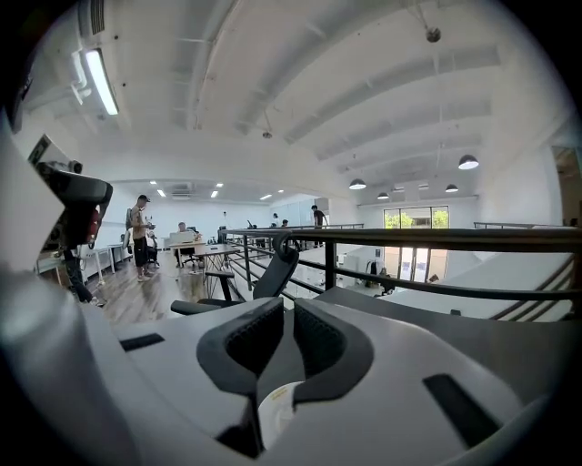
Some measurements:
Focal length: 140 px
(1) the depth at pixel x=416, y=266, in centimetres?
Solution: 602.0
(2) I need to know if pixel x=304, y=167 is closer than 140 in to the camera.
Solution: no
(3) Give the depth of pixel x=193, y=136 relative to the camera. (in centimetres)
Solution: 250.7
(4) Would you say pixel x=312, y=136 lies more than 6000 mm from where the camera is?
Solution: no
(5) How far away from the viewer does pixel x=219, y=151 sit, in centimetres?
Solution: 296.5
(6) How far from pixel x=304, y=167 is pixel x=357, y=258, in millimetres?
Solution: 6225
